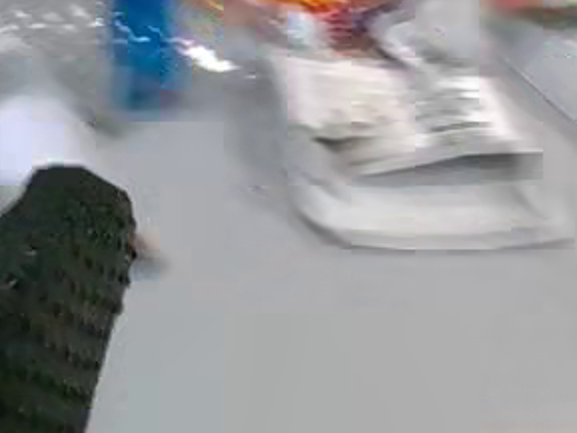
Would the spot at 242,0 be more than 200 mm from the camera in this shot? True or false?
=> true
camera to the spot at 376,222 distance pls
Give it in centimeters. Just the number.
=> 31.4
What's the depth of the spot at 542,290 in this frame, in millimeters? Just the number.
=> 302
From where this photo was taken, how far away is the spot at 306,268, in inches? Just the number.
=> 11.8
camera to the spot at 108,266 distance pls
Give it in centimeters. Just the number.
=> 9.4
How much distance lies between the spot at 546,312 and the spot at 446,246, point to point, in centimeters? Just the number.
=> 4.6
